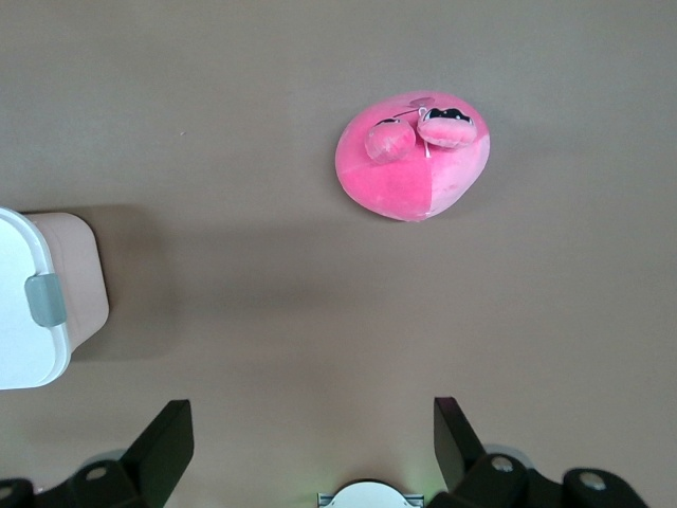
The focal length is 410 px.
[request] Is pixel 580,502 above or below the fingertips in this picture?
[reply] Below.
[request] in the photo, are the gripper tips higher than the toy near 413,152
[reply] No.
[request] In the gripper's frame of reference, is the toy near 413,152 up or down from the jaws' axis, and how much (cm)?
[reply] Up 13.6cm.
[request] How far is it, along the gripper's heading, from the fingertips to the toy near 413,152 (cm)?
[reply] 28.3cm.
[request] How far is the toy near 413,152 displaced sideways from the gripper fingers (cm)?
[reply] Right 8.9cm.
